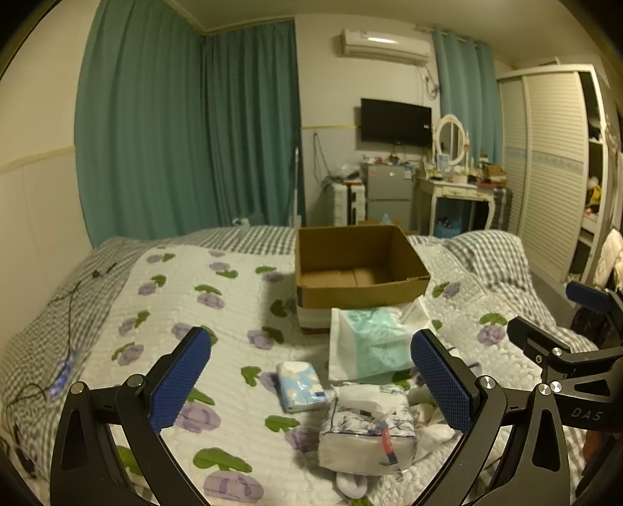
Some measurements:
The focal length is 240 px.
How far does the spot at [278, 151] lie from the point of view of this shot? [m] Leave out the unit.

2.144

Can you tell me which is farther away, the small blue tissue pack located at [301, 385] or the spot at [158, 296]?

spot at [158, 296]

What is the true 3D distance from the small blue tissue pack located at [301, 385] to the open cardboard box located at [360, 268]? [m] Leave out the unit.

0.326

